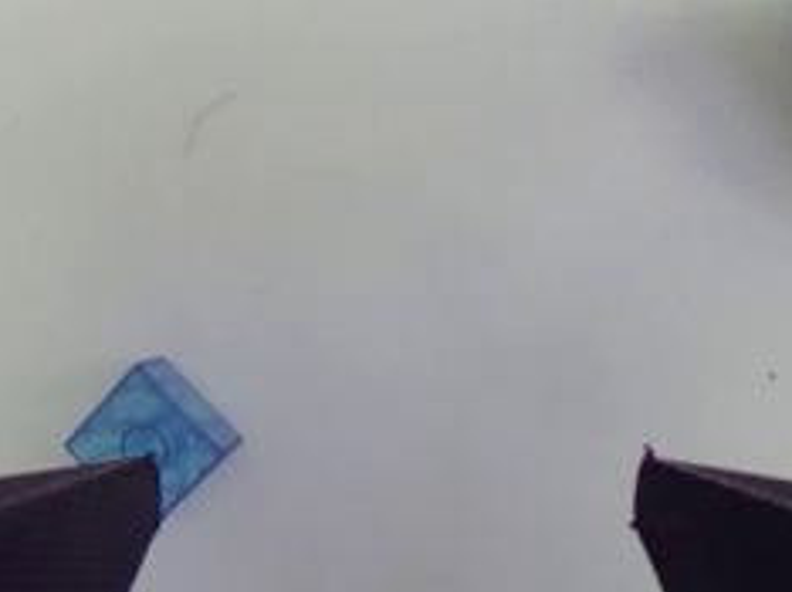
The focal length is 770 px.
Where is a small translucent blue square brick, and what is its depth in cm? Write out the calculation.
Pixel: (150, 421)
Edges: (109, 396), (195, 482)
Size in pixels = sqrt((195 - 109)^2 + (482 - 396)^2) = 122 px
True size: about 3.0 cm
Depth = focal length * true size / size in pixels = 770 * 3.0 / 122 = 18.9 cm
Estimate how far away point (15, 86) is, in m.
0.203
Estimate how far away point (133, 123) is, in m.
0.200
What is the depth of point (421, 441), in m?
0.194
